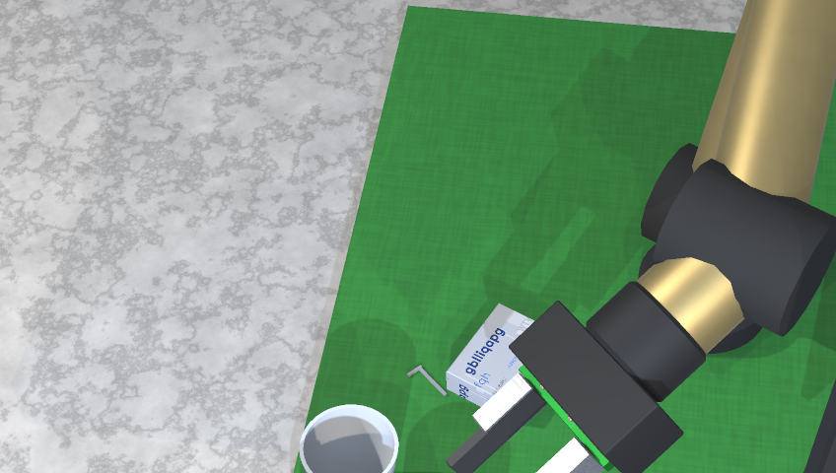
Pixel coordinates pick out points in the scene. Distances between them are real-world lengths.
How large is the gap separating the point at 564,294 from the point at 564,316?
0.973 feet

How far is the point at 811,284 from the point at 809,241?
5.6cm

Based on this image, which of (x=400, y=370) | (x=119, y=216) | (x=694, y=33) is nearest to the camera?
(x=400, y=370)

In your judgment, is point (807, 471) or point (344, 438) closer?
point (807, 471)

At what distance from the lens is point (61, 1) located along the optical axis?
2.657 m

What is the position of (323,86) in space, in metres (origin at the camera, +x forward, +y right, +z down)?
(2.494, -0.162, -0.259)

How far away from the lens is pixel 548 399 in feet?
3.237

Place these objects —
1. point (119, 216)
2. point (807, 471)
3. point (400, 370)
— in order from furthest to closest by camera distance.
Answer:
point (119, 216) → point (400, 370) → point (807, 471)

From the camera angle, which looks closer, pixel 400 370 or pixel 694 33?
pixel 400 370

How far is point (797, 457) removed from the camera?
3.838 ft

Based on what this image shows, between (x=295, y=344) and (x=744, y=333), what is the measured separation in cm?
102.9

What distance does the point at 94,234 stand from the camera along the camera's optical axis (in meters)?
2.291

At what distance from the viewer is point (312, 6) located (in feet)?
8.626

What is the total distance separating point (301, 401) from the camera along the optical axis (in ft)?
6.811

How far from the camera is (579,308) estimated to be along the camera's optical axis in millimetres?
1273

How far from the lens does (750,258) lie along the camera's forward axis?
930mm

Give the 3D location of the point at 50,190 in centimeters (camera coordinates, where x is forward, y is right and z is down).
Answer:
(235.4, -59.8, -7.5)

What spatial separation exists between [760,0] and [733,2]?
1637 millimetres

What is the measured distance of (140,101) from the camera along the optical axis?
2481 millimetres

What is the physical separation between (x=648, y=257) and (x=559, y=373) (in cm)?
32.2

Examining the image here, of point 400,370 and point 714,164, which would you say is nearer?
point 714,164

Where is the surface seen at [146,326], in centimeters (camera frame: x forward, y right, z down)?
(217.0, -40.8, 13.5)

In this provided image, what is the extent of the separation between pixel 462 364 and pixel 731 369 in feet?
0.755
